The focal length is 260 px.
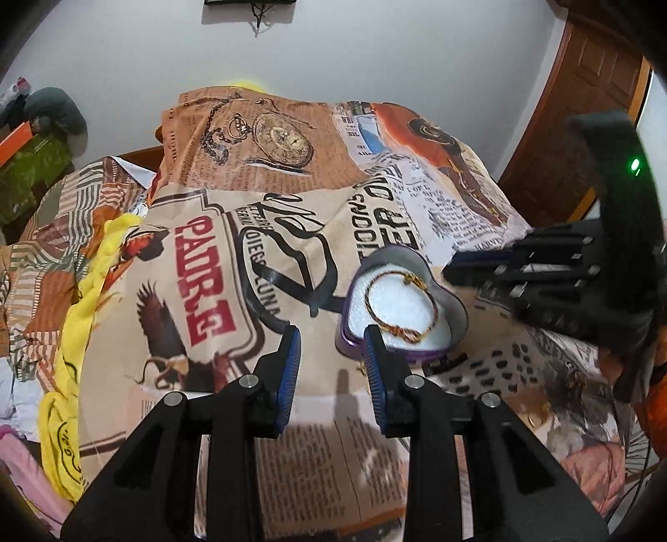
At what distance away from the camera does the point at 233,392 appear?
0.07 meters

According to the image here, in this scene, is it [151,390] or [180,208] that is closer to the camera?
[151,390]

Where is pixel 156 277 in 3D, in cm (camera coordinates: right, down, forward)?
(-14.3, 0.8, 17.0)

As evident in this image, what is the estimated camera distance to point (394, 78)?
3.614 ft

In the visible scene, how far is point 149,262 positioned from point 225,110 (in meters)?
0.34

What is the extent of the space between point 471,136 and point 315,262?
6.386 ft

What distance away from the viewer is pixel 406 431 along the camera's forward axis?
0.06 m

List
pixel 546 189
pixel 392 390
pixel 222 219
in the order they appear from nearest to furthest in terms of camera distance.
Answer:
1. pixel 392 390
2. pixel 222 219
3. pixel 546 189

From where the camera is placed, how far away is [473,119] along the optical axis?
4.623 ft

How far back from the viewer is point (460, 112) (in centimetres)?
135.0

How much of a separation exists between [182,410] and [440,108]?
5.895ft

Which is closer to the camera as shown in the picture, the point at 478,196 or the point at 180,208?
the point at 180,208

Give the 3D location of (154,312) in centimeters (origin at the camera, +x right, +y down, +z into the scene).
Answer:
(-13.8, 3.3, 15.9)

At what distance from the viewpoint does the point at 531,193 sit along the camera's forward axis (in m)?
1.52

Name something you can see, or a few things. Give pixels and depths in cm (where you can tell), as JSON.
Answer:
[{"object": "red-and-gold braided bracelet", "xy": [417, 333]}, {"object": "wooden door", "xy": [584, 104]}, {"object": "newspaper-print bedspread", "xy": [291, 233], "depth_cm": 24.2}, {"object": "purple heart-shaped tin", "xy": [456, 316], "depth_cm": 18.7}]

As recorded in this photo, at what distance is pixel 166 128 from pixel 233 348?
16.71 inches

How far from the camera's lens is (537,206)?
4.860ft

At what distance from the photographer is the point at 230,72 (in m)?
0.87
